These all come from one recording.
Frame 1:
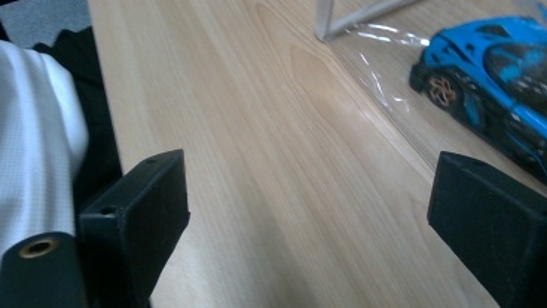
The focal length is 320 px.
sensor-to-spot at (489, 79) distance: 15.5 cm
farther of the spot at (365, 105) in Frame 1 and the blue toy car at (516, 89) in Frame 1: The spot at (365, 105) in Frame 1
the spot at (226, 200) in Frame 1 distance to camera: 16.3 cm
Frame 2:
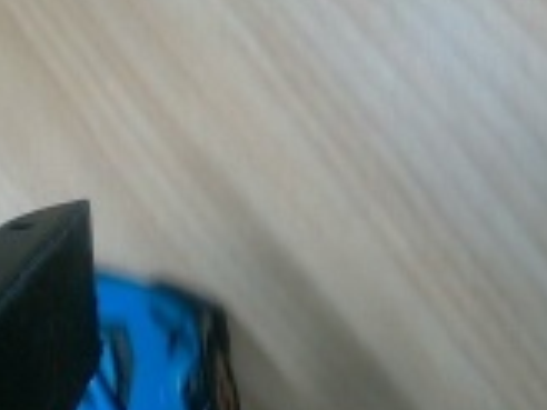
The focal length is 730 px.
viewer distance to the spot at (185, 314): 13.6 cm
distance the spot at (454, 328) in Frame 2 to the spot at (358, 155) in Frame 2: 4.3 cm
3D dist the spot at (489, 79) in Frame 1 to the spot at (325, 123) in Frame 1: 8.3 cm
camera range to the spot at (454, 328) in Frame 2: 14.7 cm
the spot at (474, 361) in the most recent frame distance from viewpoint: 14.4 cm
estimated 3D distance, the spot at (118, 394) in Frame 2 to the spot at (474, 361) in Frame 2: 7.0 cm
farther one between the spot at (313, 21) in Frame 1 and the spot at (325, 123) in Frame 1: The spot at (313, 21) in Frame 1
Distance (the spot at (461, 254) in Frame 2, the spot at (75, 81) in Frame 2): 9.9 cm
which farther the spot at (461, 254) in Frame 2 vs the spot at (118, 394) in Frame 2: The spot at (461, 254) in Frame 2
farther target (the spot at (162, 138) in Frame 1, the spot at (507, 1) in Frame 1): The spot at (507, 1) in Frame 1
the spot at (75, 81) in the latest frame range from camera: 17.6 cm
